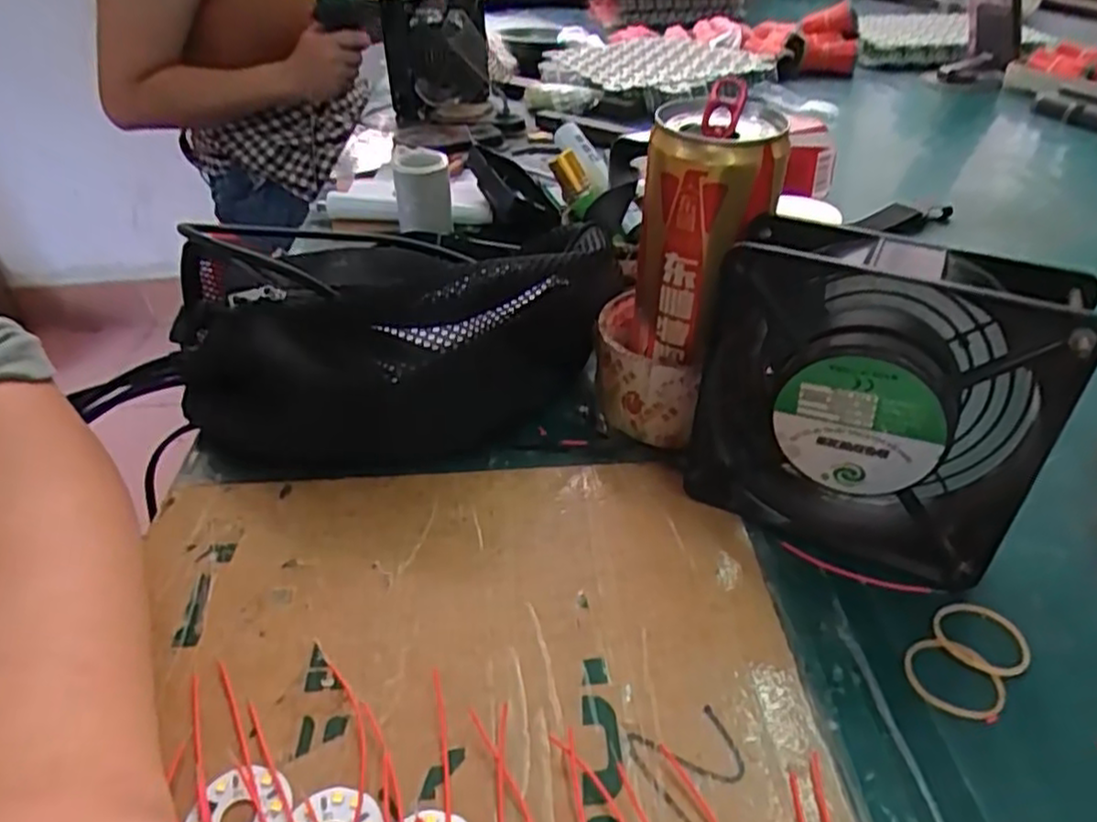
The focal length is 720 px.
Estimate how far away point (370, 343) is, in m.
0.33
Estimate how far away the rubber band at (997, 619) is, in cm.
26.5
